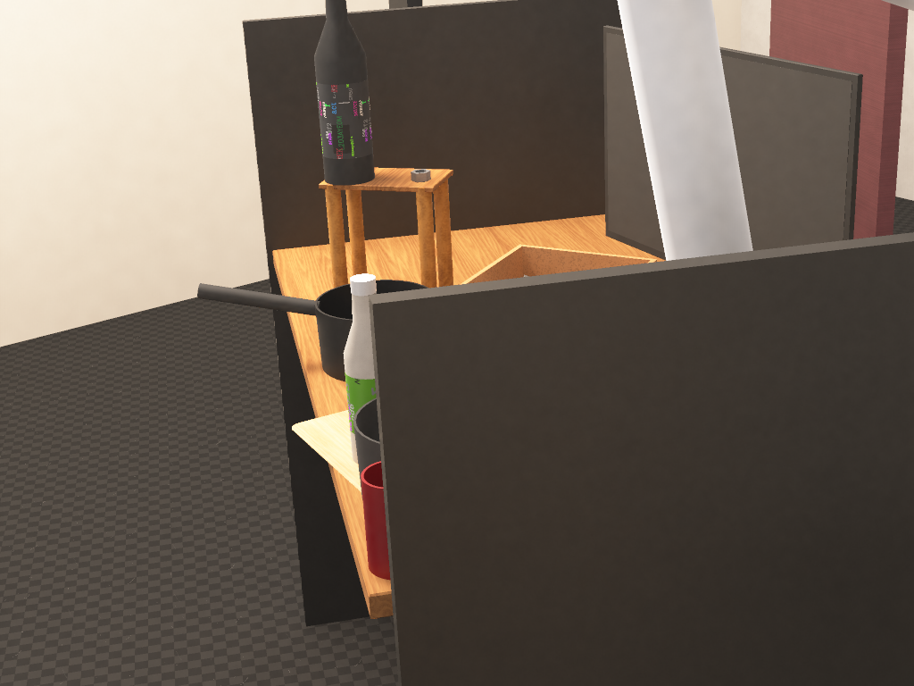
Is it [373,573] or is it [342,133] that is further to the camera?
[342,133]

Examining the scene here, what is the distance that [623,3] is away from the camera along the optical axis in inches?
48.72

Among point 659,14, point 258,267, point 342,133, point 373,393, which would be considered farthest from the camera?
point 258,267

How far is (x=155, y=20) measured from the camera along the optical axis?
4392 millimetres

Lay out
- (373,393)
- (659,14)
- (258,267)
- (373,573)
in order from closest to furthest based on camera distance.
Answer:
(659,14) < (373,573) < (373,393) < (258,267)

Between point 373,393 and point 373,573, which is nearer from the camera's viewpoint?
point 373,573

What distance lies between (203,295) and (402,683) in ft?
3.214

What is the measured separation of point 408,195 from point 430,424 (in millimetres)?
1551

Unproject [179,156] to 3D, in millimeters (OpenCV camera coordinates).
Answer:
(-919, -617, 4568)

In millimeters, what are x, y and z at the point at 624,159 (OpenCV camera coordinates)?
(257, -282, 2117)

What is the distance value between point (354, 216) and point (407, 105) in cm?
39.0

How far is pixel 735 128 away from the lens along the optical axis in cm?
186.7

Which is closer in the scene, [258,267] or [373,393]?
[373,393]

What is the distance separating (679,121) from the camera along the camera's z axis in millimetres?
1251

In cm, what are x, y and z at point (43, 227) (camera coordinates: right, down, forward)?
(-131.1, -36.6, 436.3)

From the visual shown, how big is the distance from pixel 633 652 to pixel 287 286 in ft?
4.318

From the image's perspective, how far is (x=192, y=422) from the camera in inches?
148.26

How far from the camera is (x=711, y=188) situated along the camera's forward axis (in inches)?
50.08

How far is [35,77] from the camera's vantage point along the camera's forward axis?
4.219m

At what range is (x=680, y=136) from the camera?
1.256m

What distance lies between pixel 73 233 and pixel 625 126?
2.766m

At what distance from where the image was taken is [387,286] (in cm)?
202.5

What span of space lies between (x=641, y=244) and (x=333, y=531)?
0.965m
